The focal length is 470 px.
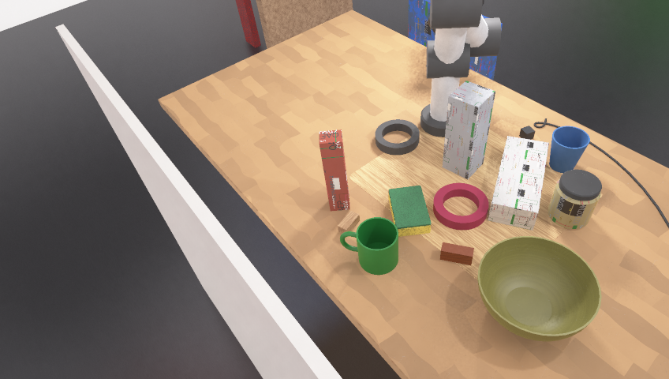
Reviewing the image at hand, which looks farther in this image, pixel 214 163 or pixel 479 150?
pixel 214 163

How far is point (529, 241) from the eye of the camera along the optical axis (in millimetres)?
862

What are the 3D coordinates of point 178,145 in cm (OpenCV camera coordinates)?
(-91.3, -25.7, 276.7)

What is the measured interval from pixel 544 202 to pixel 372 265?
0.409 meters

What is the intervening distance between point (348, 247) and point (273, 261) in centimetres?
123.0

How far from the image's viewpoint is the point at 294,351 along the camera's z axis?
55.8 cm

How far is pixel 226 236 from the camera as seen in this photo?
658 millimetres

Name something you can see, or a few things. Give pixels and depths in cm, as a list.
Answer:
- sponge (409,211): 99.2 cm
- jar (574,199): 90.0 cm
- block (457,253): 91.1 cm

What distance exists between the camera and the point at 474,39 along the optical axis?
1026 mm

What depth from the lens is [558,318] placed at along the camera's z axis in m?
0.824

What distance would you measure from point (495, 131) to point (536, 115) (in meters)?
0.123

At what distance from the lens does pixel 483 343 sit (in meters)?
0.817

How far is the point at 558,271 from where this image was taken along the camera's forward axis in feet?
2.817

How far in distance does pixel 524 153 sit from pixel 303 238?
52.0 centimetres

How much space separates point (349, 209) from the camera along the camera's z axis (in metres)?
1.056

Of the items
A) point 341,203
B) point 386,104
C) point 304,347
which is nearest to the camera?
point 304,347

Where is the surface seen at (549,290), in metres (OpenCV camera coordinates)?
(0.393, 0.184, 0.863)

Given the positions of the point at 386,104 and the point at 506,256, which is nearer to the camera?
the point at 506,256
